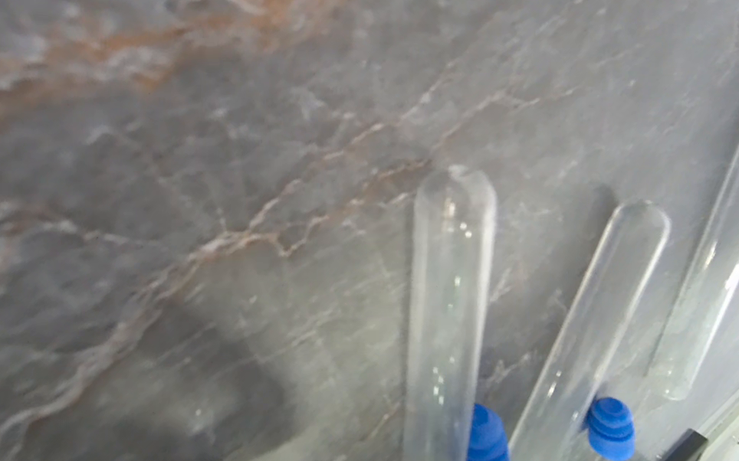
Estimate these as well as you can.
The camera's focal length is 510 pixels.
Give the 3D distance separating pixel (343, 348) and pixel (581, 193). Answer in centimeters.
approx 7.6 centimeters
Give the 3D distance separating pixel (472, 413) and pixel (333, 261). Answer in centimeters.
approx 7.2 centimeters
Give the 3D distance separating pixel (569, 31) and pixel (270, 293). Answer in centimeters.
approx 7.6 centimeters
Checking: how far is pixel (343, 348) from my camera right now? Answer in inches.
Pixel (343, 348) sits about 4.1 inches away.
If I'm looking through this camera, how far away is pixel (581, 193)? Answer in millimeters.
145 millimeters.
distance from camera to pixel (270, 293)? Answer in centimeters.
It's about 8.3 centimeters away.
